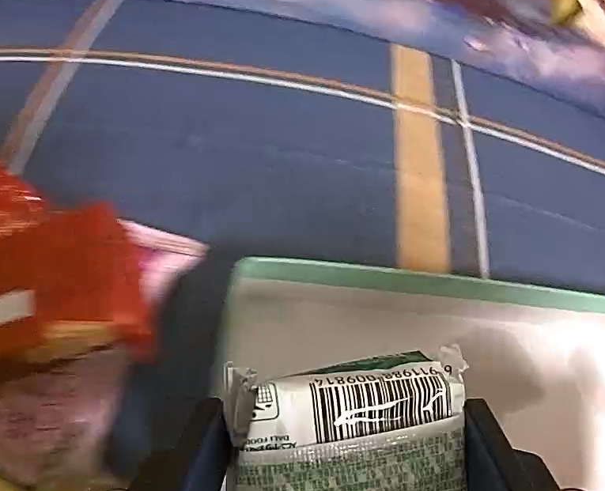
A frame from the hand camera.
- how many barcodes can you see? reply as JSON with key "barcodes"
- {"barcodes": 1}
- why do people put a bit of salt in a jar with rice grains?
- The rice soaks up moisture so the salt doesn't clump.
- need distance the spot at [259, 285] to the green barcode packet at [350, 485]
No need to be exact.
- 97 mm
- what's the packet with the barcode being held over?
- a white tray with a green rim
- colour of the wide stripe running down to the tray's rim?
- yellow-orange
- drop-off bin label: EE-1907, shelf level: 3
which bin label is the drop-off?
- EE-1907
